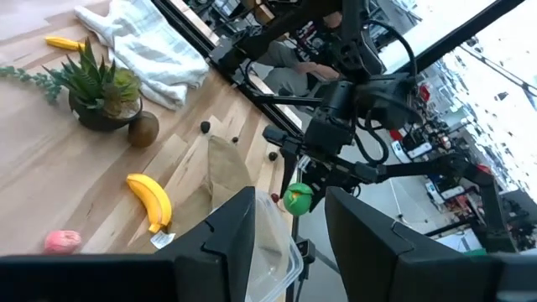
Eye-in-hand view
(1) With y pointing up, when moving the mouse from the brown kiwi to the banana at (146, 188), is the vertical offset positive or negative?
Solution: negative
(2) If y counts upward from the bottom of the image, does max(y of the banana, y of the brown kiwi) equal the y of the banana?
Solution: no
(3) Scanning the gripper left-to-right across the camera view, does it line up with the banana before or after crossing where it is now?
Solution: before
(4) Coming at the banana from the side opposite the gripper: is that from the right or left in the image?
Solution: left
